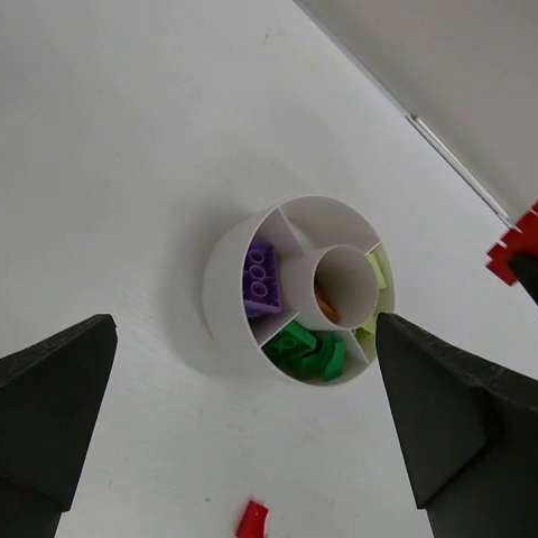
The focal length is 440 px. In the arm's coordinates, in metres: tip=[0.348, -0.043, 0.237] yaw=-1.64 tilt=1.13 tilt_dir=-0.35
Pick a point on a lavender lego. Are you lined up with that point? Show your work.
Lavender lego: pixel (260, 280)
Spot straight below the gripper: (107, 336)
Error right in the picture ≈ 0.094 m
Error up in the picture ≈ 0.041 m
Picture right, in the arm's axes = (cos(yaw), sin(yaw)) = (cos(-1.64), sin(-1.64)) = (-0.069, -0.998)
Picture up, in the arm's axes = (-sin(yaw), cos(yaw)) = (0.998, -0.069)
Move = error right · picture right + error up · picture up = 0.094 · (-0.069, -0.998) + 0.041 · (0.998, -0.069) = (0.034, -0.097) m
New position = tip + move = (0.348, -0.043) + (0.034, -0.097) = (0.382, -0.140) m
Length of the move = √(0.034² + (-0.097)²) = 0.103 m
Lined up (within 0.02 m)? 0.103 ≥ 0.02, so no
